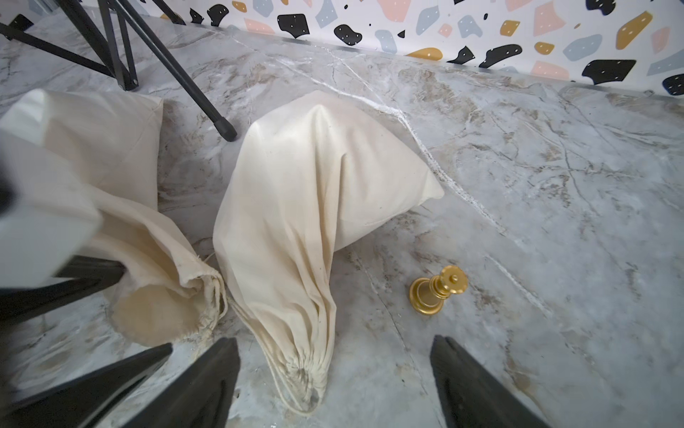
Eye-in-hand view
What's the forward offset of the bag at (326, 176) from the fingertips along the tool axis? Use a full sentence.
Projected onto the approach axis, the distance from the fingertips to the bag at (326, 176) comes to 10.1 centimetres.
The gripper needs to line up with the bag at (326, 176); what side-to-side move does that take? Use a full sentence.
Laterally, the bag at (326, 176) lies away from the gripper tips by 0.9 centimetres left.
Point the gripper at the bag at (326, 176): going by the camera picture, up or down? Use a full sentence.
To line up on the bag at (326, 176), the camera view shows the gripper should go up.
